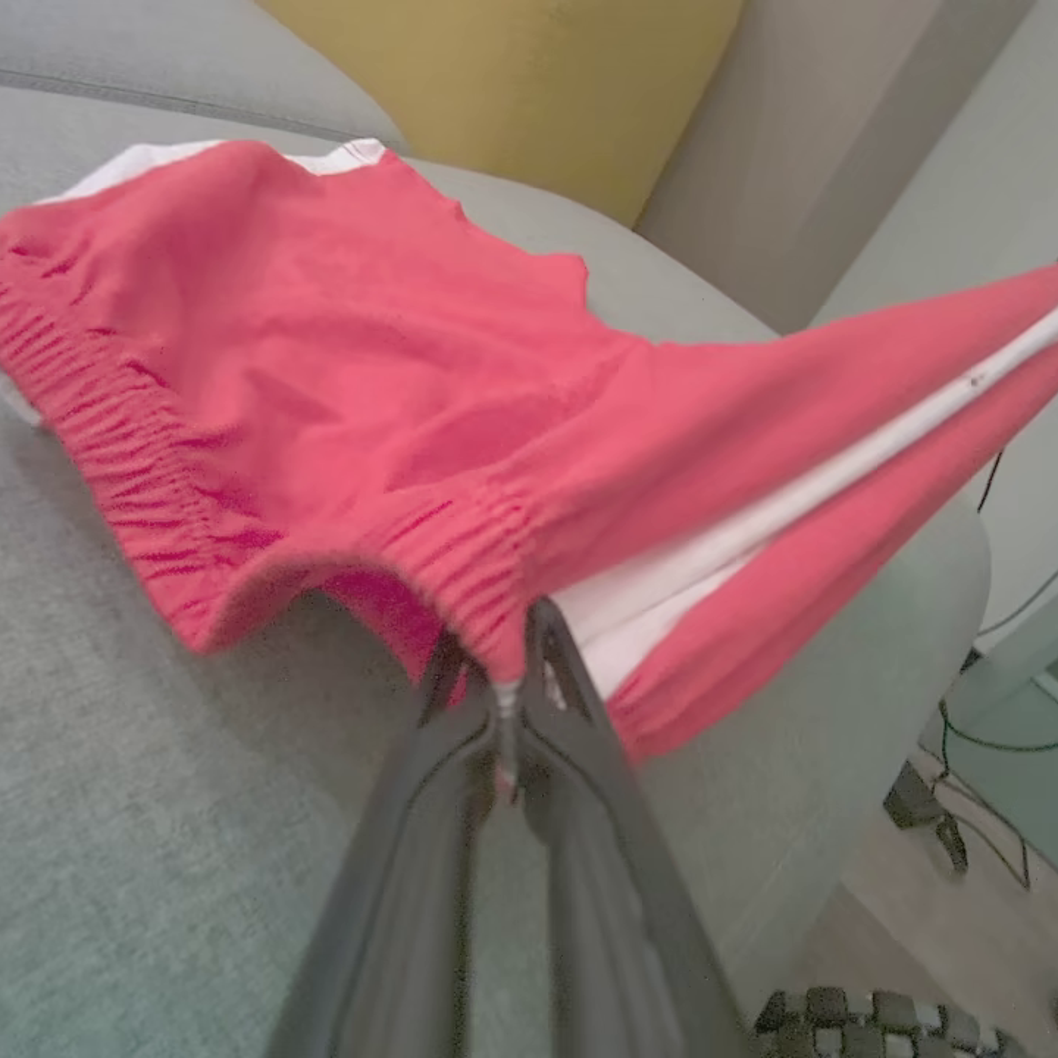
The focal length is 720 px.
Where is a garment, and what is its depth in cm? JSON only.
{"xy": [354, 413], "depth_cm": 20.3}
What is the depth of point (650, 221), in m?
0.95
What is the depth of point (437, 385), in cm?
23.3
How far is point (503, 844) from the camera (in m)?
0.16
